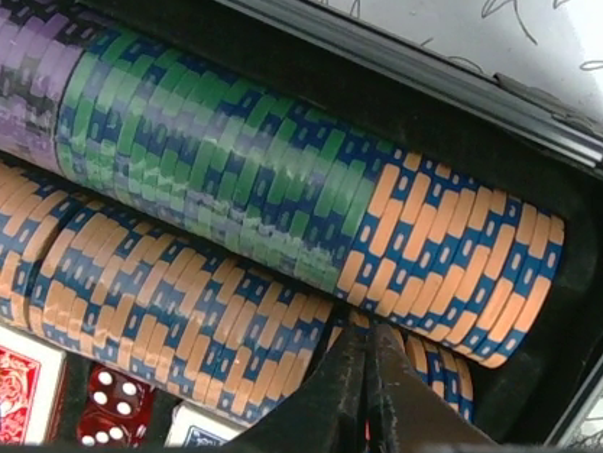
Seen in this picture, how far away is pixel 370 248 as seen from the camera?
0.130m

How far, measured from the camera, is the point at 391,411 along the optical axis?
88mm

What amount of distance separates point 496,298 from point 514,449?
0.098 metres

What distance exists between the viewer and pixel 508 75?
0.157 m

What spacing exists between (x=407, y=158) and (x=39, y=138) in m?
0.079

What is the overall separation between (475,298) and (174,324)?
70 mm

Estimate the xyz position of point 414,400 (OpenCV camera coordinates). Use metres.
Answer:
(0.017, 0.027, 0.094)

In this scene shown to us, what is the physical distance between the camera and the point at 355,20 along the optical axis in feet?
0.535

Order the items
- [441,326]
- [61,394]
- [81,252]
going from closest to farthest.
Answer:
[441,326] < [81,252] < [61,394]

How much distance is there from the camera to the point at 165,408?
0.614 ft

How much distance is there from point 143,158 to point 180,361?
0.159ft

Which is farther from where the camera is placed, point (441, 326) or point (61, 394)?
point (61, 394)

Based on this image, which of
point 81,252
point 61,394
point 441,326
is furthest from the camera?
point 61,394

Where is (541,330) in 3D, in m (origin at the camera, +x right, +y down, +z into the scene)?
(0.054, 0.023, 0.133)

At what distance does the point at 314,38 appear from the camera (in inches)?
4.56

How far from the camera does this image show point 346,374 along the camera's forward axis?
0.350ft

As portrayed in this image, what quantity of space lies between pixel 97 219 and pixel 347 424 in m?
0.097

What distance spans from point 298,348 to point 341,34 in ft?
0.237

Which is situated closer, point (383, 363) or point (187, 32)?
point (383, 363)

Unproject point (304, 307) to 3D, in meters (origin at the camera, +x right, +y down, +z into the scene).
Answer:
(0.001, 0.020, 0.155)

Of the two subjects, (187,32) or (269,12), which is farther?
(187,32)

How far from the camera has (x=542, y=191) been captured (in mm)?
129

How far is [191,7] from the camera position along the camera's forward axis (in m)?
0.135
